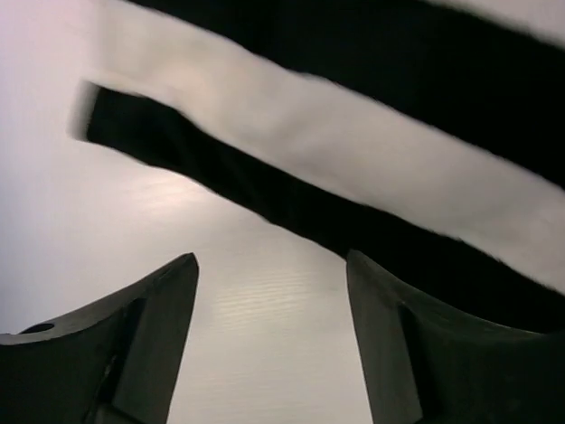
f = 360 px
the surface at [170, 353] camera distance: 11.6 centimeters
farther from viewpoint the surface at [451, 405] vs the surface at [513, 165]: The surface at [513, 165]
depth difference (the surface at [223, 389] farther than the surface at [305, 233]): 5.2 centimeters
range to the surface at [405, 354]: 8.2 centimeters
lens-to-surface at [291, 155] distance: 21.6 centimeters
